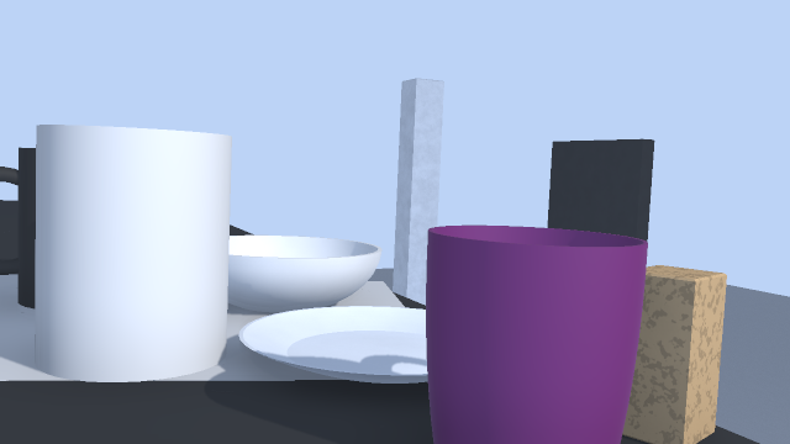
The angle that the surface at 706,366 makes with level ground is 90 deg.
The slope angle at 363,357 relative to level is 0 deg.
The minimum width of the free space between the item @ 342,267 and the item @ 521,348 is 0.169 m.
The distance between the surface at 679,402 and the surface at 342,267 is 0.242 m.
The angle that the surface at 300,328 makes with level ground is 22 deg.
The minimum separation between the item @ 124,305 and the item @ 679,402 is 0.188 m.
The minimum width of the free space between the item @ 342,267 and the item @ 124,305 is 0.017 m.
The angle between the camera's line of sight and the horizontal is 4 deg.
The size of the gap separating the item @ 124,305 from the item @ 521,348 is 0.125 m.
